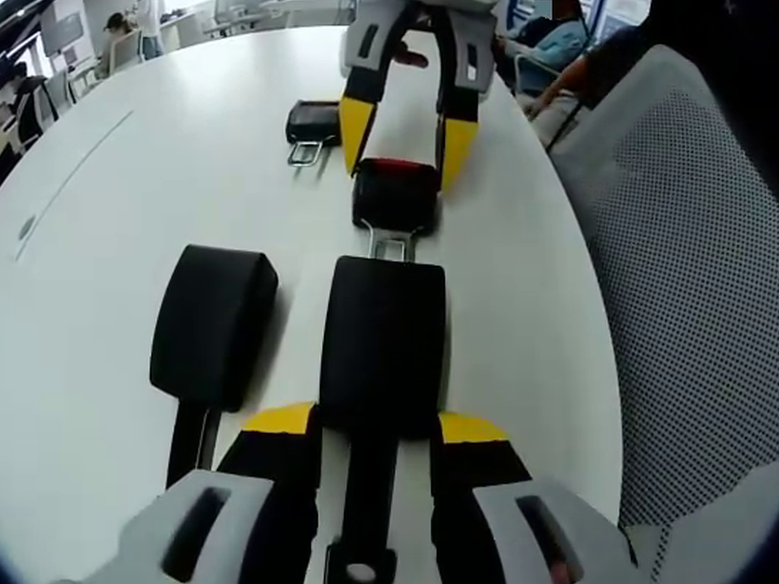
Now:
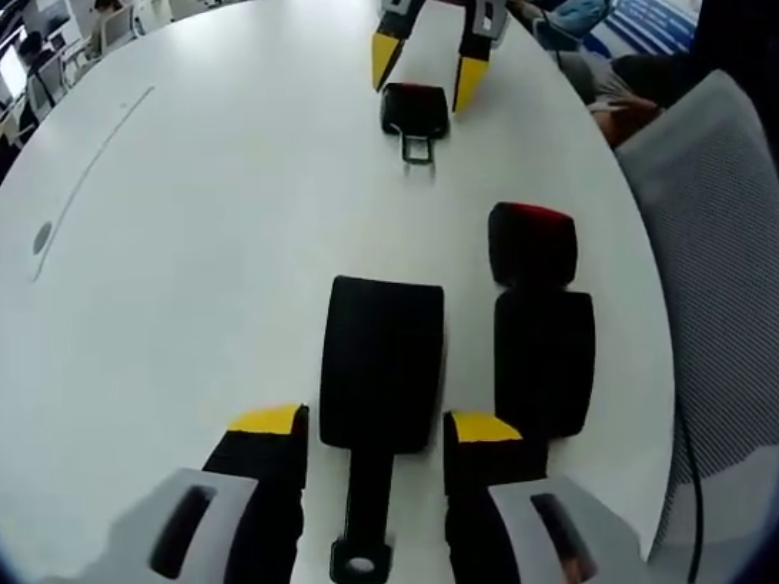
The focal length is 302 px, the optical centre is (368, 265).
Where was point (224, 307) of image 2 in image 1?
[131, 276]
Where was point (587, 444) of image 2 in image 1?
hidden
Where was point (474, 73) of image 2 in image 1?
moved
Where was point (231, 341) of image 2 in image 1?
[129, 302]
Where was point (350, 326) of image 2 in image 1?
[189, 274]
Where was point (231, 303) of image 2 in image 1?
[137, 272]
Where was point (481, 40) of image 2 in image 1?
moved
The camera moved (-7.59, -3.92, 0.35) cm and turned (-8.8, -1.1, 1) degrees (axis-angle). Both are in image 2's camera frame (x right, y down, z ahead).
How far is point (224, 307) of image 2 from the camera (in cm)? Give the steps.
In image 1: (131, 276)
Lens distortion: too large to triangulate
Depth ≈ 15.9 cm
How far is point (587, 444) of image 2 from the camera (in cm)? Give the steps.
In image 1: hidden, so can't triangulate
Depth ≈ 12.1 cm
